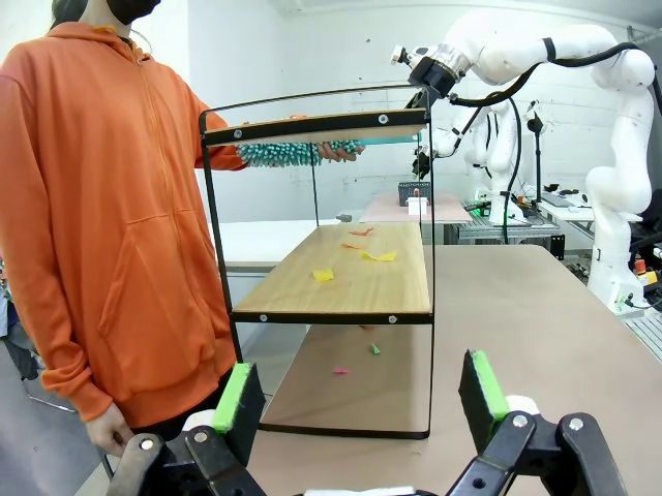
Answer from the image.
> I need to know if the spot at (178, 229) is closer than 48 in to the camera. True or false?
true
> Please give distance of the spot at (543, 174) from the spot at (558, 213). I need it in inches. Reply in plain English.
My estimate is 65.5 in.
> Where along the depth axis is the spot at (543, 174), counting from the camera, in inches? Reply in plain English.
It's roughly 126.3 in from the lens.
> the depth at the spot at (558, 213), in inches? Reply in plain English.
Roughly 73.1 in.
